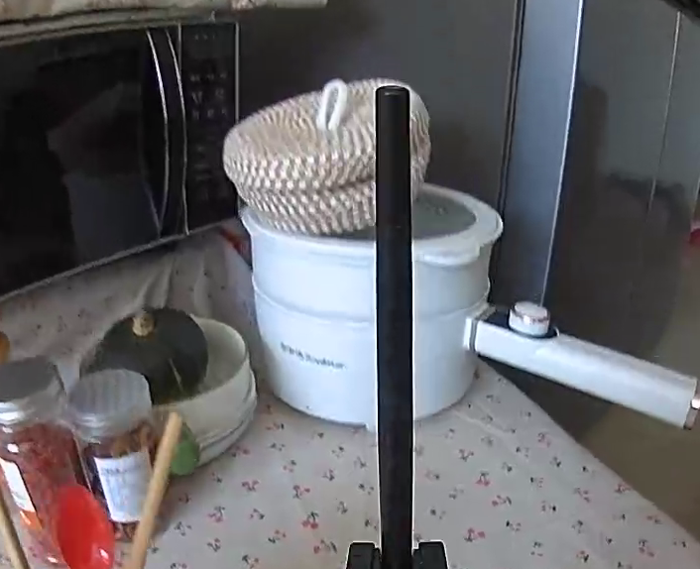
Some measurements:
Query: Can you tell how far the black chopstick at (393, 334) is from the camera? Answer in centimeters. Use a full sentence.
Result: Relative to the camera, the black chopstick at (393, 334) sits at a depth of 10.7 centimetres.
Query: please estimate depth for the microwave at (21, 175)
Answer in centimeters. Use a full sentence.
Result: The camera sees the microwave at (21, 175) at a depth of 52.0 centimetres.
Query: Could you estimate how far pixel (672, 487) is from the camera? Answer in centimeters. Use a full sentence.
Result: The camera's distance to pixel (672, 487) comes out to 93.8 centimetres.
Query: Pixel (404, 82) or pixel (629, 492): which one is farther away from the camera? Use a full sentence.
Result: As for pixel (404, 82) and pixel (629, 492), the farther away is pixel (404, 82).
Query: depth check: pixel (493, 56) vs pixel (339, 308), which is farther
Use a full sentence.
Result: When pixel (493, 56) and pixel (339, 308) are compared by camera distance, the farther is pixel (493, 56).
